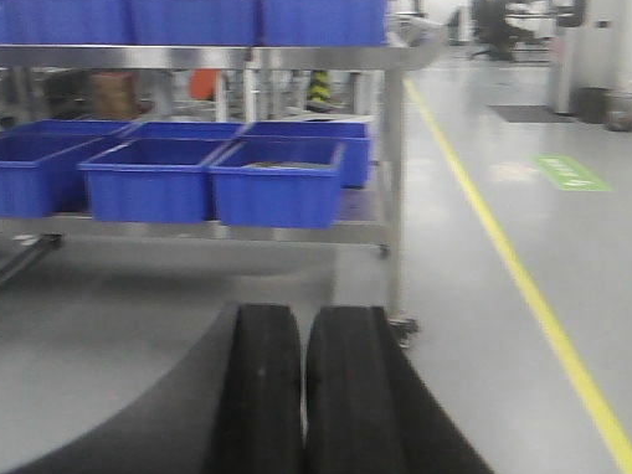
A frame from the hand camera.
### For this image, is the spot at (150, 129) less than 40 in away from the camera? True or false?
False.

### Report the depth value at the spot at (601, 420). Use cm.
169.8 cm.

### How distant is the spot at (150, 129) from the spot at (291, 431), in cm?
224.6 cm.

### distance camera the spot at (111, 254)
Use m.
2.590 m.

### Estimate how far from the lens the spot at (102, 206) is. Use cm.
174.5 cm.

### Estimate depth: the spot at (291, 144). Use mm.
2058 mm.

